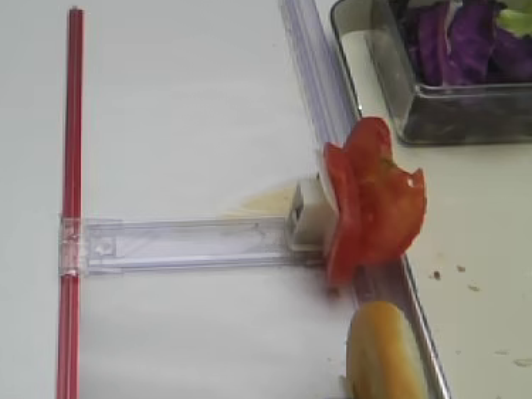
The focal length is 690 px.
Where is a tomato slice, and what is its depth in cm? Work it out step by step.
Pixel: (345, 252)
Edges: (342, 149), (345, 284)
Apparent size = √((345 − 342)² + (284 − 149)²) = 135 px
Actual size ≈ 7.5 cm
Distance = focal length × actual size ÷ apparent size = 690 × 7.5 ÷ 135 = 38.3 cm
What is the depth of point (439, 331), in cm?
37.9
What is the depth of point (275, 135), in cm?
46.1
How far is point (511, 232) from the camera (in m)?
0.416
